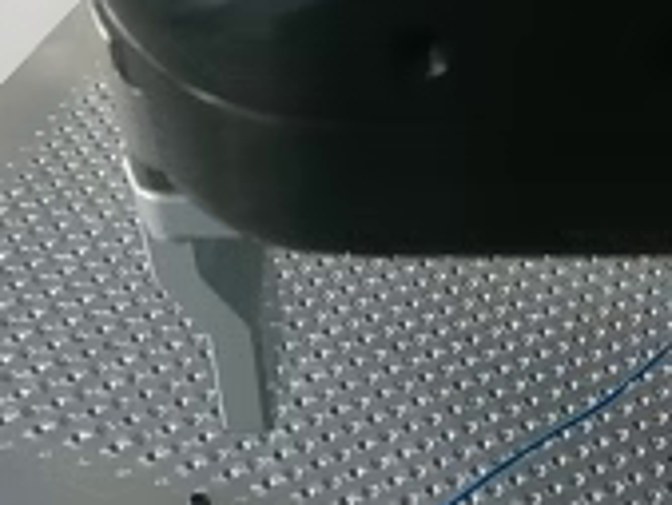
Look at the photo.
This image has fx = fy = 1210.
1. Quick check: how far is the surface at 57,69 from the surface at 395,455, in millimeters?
That's roughly 429 mm.
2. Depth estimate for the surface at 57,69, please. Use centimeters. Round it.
89 cm.
